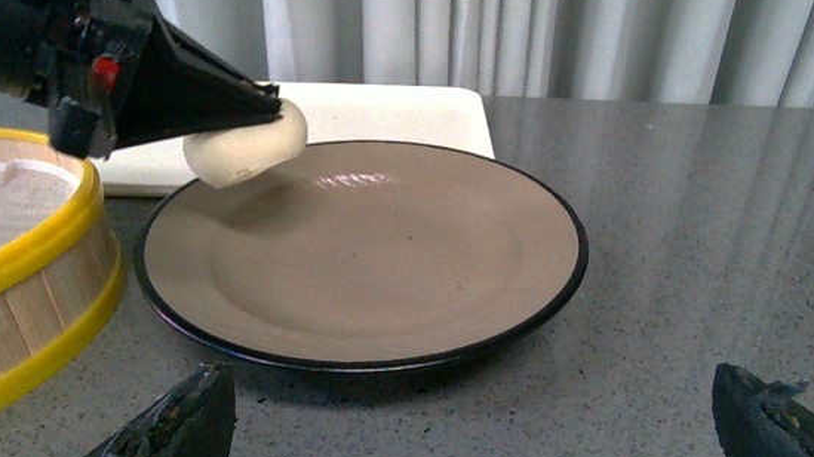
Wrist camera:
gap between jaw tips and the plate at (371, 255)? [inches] 9.2
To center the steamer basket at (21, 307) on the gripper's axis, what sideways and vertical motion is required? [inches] 6.9 to the left, 3.1 down
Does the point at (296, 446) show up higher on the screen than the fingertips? no
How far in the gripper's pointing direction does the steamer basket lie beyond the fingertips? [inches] 5.0
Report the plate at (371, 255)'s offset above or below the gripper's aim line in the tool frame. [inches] 4.0 down
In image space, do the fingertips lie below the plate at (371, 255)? yes
